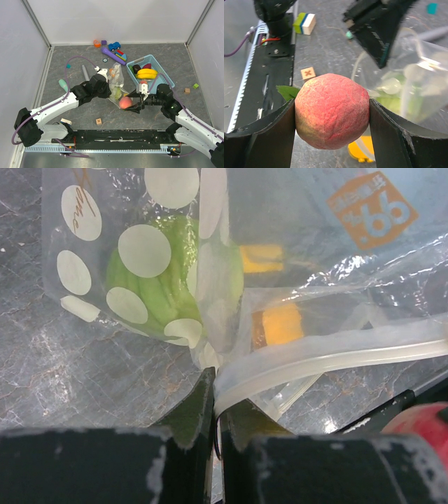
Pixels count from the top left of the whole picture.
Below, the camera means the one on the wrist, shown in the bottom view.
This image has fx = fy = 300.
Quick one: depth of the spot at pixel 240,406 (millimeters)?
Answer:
Somewhere near 97 mm.
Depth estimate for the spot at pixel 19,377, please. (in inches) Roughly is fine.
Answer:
I'd say 9 in.
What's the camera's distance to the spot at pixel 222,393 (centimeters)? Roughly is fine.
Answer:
Maybe 11 cm.
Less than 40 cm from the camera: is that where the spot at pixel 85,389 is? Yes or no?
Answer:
yes
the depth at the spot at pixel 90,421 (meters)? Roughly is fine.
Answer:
The camera is 0.26 m from the spot at pixel 90,421.
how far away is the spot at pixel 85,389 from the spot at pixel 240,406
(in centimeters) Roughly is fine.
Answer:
Close to 20 cm.
